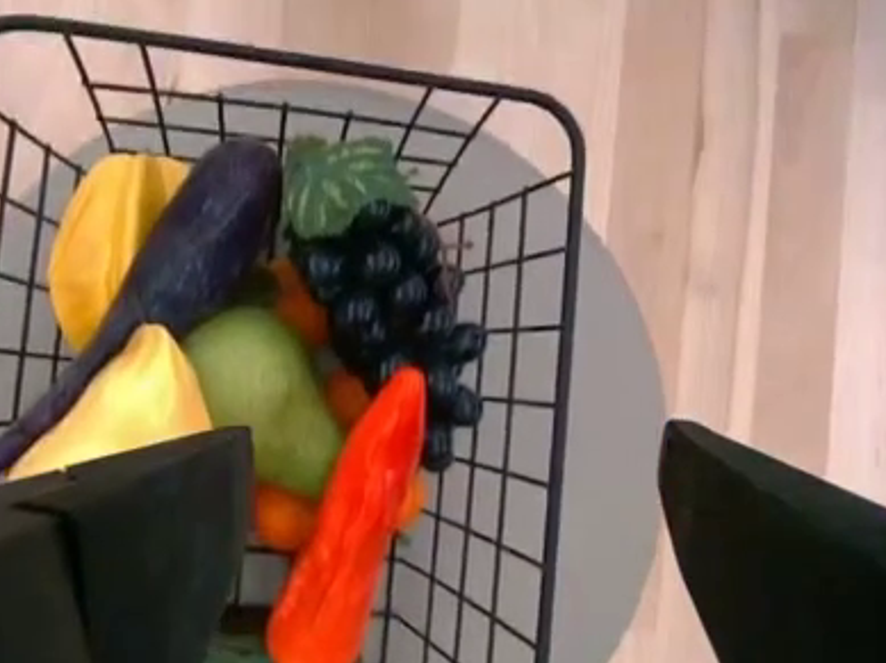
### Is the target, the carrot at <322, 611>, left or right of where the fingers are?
left

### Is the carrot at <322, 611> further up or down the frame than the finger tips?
down

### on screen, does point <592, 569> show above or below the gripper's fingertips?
below

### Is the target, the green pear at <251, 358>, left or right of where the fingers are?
left

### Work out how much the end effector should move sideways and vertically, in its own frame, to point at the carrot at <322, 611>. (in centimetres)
left by 2.7 centimetres, then down by 15.3 centimetres

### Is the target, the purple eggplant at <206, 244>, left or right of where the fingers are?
left

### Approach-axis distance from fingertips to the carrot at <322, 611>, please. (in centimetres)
approx. 15.1 centimetres

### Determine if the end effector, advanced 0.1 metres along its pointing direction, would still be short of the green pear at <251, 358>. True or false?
true

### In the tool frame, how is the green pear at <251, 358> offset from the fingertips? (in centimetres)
left by 5.5 centimetres, then down by 5.1 centimetres, then forward by 17.9 centimetres

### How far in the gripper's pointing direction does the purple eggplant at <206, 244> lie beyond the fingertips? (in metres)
approx. 0.194 metres

